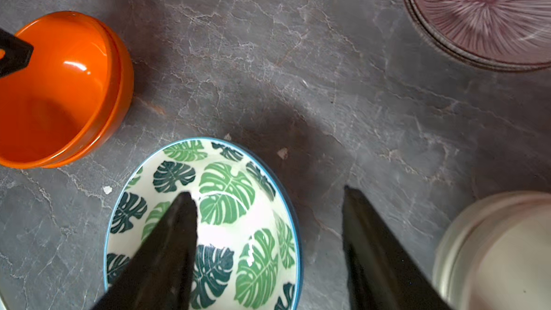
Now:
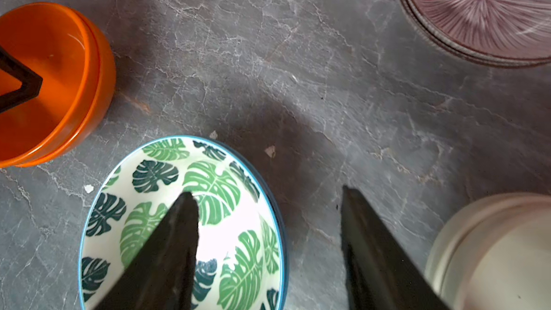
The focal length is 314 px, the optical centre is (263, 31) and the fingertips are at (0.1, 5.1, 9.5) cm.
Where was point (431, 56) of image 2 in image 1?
[436, 61]
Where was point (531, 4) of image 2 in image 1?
[532, 11]
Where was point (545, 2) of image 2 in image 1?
[545, 9]
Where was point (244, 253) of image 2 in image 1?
[259, 250]
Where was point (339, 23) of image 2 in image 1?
[348, 30]
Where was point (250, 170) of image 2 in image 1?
[266, 170]
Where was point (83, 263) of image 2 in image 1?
[108, 258]
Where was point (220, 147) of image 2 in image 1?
[237, 148]
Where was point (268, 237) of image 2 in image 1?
[283, 234]
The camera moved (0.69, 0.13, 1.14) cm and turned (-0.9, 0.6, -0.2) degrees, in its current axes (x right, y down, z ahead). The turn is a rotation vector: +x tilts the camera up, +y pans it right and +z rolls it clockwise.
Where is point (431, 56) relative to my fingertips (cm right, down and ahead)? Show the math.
In image 1: (436, 61)
Lens distortion: small
Without the rotation = (436, 61) rotated by (0.9, -0.6, 0.2) degrees = (431, 56)
Disparity in x = 431 − 431 = 0 px, too small to triangulate
Depth by eye ≈ 23.7 cm
Right of the camera = (x − centre x) × depth ÷ focal length = (431 − 263) × 23.7 ÷ 314 = 12.7 cm
Down from the camera = (y − centre y) × depth ÷ focal length = (56 − 31) × 23.7 ÷ 314 = 1.9 cm
From the fingertips = (right, down, depth) − fingertips = (12.7, 1.9, 23.7) − (0.1, 5.1, 9.5) = (12.6, -3.2, 14.2) cm
Between the fingers? no
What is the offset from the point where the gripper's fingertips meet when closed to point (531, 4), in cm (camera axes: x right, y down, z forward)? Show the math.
In image 1: (532, 11)
Lens distortion: small
Without the rotation = (532, 11) rotated by (0.9, -0.6, 0.2) degrees = (527, 7)
Disparity in x = 527 − 531 = -4 px, too small to triangulate
Depth by eye ≈ 19.9 cm
Right of the camera ≈ 17.1 cm
Down from the camera ≈ -1.6 cm
From the fingertips = (right, down, depth) − fingertips = (17.1, -1.6, 19.9) − (0.1, 5.1, 9.5) = (17.0, -6.7, 10.4) cm
Between the fingers? no
